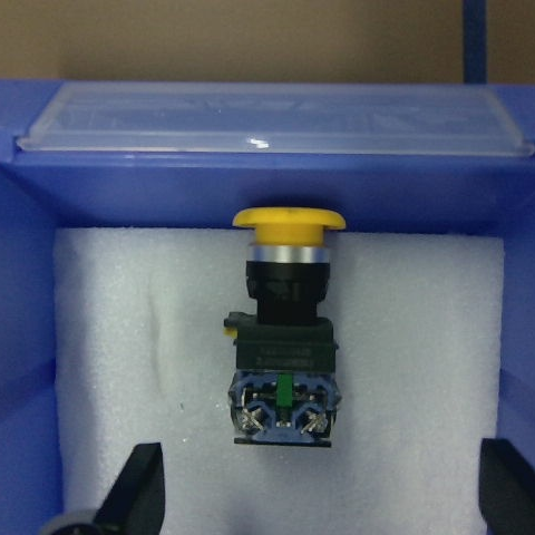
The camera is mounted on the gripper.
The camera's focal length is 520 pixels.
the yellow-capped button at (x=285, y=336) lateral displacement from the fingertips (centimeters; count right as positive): -1
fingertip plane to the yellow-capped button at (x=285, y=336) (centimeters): 3
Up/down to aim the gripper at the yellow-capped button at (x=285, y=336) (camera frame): up
